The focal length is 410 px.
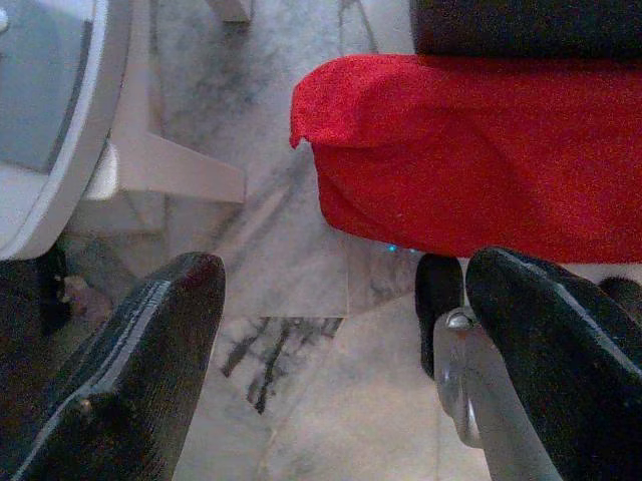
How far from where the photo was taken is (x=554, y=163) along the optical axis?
1.058 ft

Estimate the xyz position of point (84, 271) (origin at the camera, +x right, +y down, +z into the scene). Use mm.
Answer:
(-412, 51, 688)

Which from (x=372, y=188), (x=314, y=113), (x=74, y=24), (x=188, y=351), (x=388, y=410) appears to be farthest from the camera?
(x=388, y=410)

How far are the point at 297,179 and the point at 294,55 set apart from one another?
7.61 inches

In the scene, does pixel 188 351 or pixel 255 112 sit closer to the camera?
pixel 188 351

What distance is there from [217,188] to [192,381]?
0.469m

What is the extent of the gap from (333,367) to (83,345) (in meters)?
0.609

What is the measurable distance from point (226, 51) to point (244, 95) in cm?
7.7

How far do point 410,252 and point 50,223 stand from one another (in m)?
0.472

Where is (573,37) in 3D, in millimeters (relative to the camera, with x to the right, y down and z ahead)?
(170, -140, 278)

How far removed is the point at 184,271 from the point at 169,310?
0.014 m

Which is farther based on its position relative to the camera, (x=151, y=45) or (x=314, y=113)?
(x=151, y=45)

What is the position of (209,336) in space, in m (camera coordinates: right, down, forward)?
(-0.027, 0.022, 0.092)

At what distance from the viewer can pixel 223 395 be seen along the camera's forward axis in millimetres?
665

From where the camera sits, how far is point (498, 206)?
371 mm

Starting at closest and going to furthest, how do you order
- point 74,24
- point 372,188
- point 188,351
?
point 188,351 → point 74,24 → point 372,188

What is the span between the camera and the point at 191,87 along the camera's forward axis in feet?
2.136

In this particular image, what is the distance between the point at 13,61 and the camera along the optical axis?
0.233 m

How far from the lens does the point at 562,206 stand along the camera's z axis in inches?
14.14

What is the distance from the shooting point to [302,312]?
0.644 m

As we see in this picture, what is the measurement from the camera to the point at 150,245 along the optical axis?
26.42 inches

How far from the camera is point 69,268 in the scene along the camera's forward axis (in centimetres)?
69.0

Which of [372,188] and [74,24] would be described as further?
[372,188]
